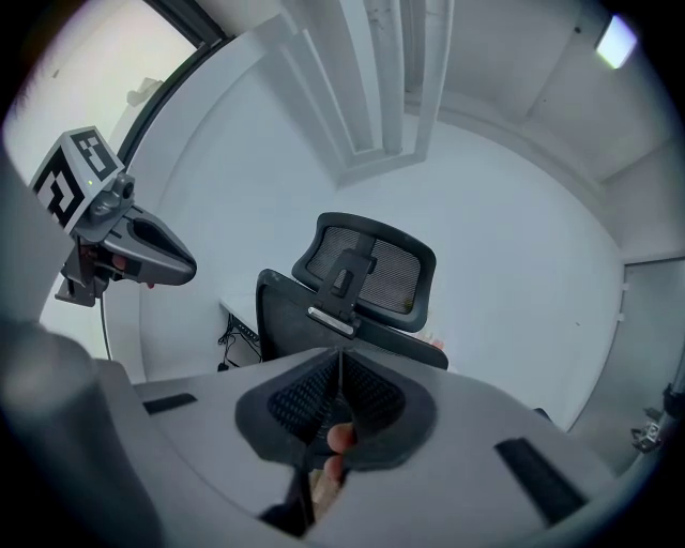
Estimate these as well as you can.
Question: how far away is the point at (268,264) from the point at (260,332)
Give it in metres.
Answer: Close to 0.440 metres.

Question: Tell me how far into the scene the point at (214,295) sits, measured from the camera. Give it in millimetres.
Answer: That's 546 millimetres.

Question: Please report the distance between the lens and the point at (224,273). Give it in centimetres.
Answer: Approximately 56.6 centimetres.

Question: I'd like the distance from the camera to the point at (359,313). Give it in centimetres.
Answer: Close to 31.0 centimetres.

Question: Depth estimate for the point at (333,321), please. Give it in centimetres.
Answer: About 27.4 centimetres from the camera.

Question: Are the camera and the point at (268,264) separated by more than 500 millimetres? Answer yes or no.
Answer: Yes.

